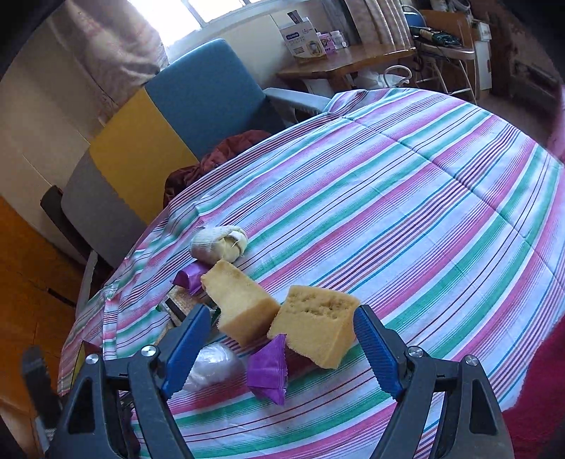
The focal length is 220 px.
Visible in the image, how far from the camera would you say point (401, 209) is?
0.700 feet

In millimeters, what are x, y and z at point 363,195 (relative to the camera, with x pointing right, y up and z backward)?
(100, 64, -248)

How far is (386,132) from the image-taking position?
0.953 feet

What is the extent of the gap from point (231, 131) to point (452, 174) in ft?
2.577

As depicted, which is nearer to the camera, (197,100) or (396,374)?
(396,374)

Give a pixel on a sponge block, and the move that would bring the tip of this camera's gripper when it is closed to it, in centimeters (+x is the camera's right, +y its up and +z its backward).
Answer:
[314,323], offset (2.4, -2.3, -3.0)

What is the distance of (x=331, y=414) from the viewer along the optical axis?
13.7cm

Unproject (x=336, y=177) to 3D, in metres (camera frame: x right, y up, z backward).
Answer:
(0.076, 0.097, -0.284)

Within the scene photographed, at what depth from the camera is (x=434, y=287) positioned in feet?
0.514

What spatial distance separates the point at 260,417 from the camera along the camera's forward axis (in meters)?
0.158

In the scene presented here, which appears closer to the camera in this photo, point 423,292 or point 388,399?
point 388,399

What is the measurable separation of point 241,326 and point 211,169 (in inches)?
16.28

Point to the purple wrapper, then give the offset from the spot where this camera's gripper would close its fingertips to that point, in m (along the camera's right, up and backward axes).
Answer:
(268, 371), offset (-0.011, -0.058, -0.017)

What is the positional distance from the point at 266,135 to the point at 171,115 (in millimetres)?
399

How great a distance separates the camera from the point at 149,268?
0.365 m

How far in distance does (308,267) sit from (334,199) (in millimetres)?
96

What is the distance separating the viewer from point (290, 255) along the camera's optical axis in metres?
0.249

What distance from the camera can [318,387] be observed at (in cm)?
15.7

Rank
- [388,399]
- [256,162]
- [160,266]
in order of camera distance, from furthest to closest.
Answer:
[256,162] > [160,266] > [388,399]
